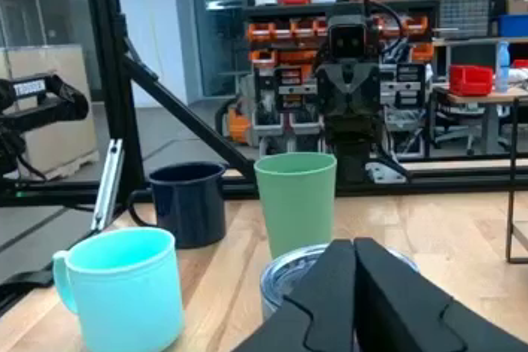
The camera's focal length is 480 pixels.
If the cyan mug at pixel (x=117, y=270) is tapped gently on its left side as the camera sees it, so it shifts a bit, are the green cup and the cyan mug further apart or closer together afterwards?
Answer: Closer together
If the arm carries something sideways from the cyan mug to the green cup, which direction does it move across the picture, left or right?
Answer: Right
